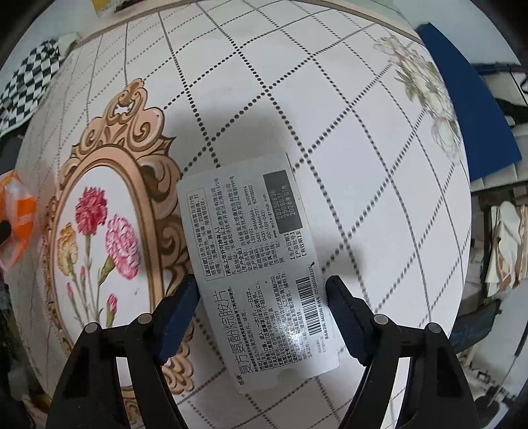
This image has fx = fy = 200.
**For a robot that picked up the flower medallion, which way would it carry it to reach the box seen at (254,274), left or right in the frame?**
right

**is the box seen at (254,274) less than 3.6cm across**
no

